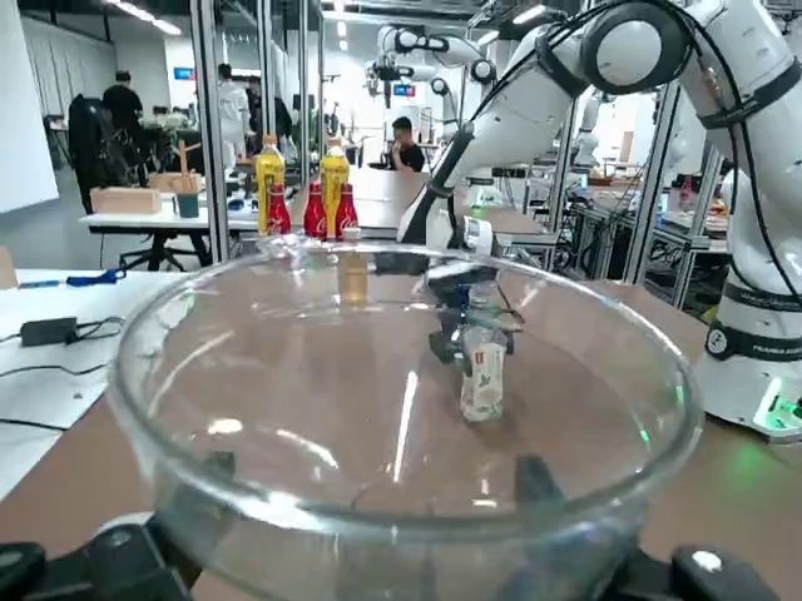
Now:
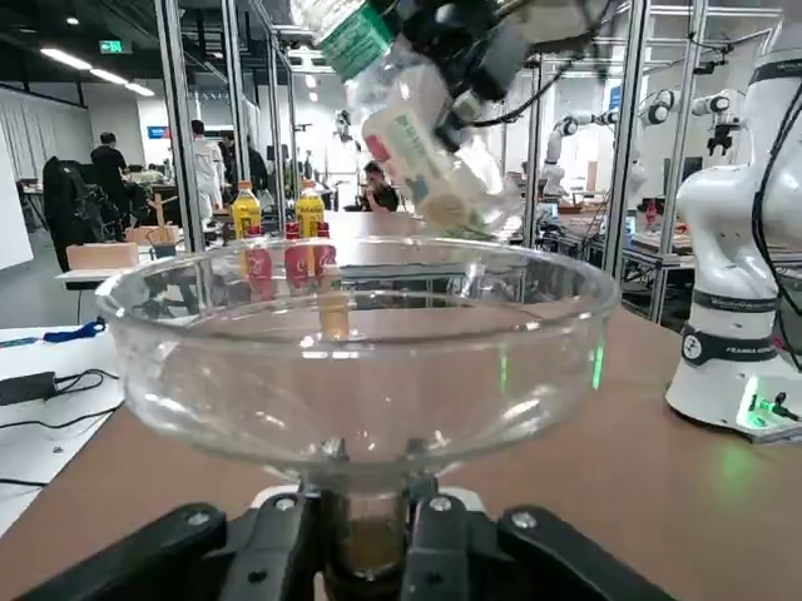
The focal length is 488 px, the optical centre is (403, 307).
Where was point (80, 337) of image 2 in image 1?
[102, 283]
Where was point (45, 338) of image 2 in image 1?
[68, 282]
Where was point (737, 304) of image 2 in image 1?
[769, 301]
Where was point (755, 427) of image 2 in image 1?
[772, 428]
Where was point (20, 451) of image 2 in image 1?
[43, 394]
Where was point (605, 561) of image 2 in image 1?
on the gripper
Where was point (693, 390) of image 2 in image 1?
[713, 384]
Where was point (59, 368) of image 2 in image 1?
[81, 314]
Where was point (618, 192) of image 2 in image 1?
[654, 169]
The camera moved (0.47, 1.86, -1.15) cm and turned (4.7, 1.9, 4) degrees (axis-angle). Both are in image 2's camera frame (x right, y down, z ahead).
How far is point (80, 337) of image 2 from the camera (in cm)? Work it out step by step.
Same point in image 1: (102, 283)
Lens distortion: small
Corrected for the turn = (102, 283) rotated by (-4.7, -1.9, -4) degrees = (79, 345)
Disparity in y = 345 - 337 = 8 px, too small to triangulate
Depth ≈ 120.2 cm
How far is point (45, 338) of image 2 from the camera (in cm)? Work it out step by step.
Same point in image 1: (68, 282)
Lens distortion: small
Corrected for the turn = (68, 282) rotated by (-4.7, -1.9, -4) degrees = (44, 347)
Disparity in y = 347 - 338 = 9 px, too small to triangulate
Depth ≈ 119.2 cm
